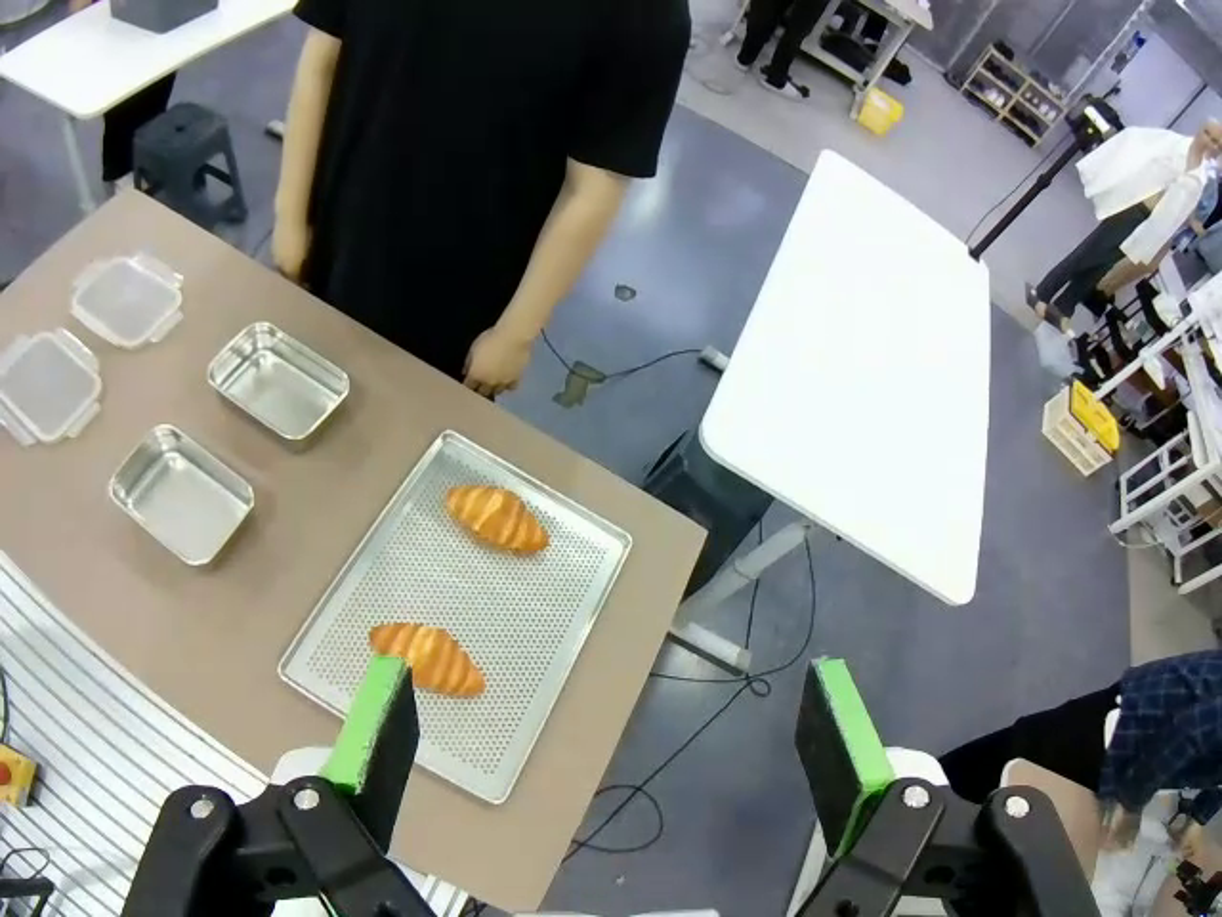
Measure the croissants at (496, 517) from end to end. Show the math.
True size ≈ 12.8 cm
Edges: (446, 507), (543, 527)
Size in pixels = √((543 − 446)² + (527 − 507)²) = 99 px
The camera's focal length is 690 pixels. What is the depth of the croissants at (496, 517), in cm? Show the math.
Distance from the camera = focal length × true size / size in pixels = 690 × 12.8 / 99 = 89.2 cm
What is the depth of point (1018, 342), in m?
3.256
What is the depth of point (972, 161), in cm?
434.3
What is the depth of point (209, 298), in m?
0.920
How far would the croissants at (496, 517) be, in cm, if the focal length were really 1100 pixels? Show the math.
Distance from the camera = focal length × true size / size in pixels = 1100 × 12.8 / 99 = 142.2 cm
